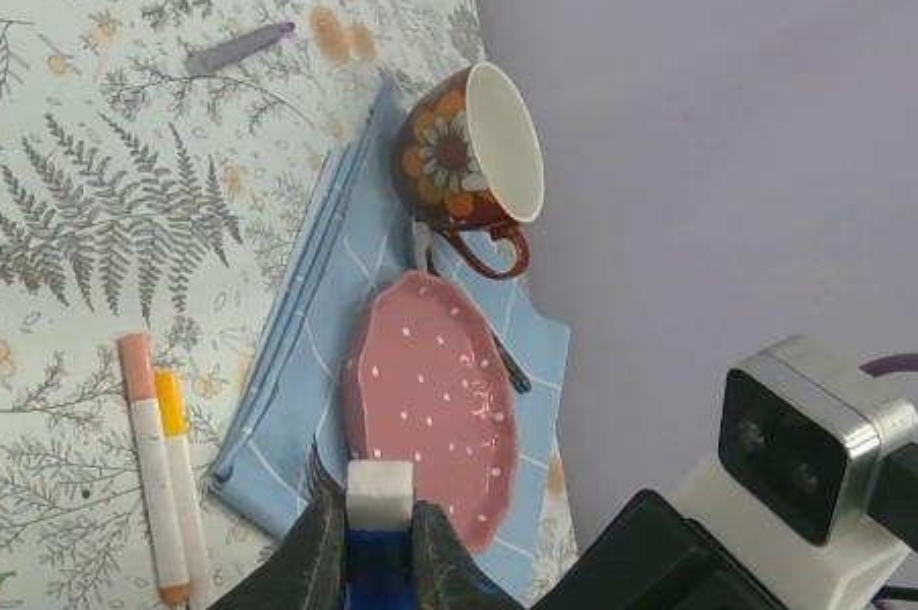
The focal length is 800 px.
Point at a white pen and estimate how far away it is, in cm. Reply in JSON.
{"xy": [137, 358], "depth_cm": 36.1}
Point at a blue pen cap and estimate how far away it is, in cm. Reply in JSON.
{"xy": [381, 586], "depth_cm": 14.6}
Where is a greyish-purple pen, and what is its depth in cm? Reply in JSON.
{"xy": [249, 43], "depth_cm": 45.9}
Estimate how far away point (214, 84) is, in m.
0.439
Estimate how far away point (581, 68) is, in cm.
74.0
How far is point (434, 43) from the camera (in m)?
0.654
